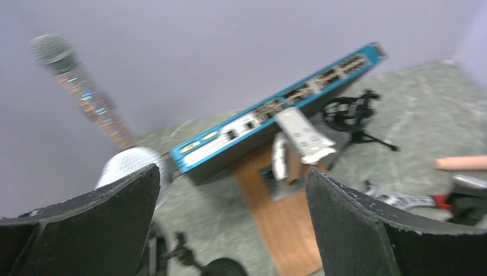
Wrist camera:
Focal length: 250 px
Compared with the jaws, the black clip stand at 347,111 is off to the right.
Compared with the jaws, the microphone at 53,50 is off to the left.
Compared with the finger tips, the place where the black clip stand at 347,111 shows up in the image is higher.
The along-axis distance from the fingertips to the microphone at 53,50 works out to 23.7 cm.
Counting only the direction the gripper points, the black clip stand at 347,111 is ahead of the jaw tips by 29.7 cm.
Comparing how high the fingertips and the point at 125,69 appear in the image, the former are lower.
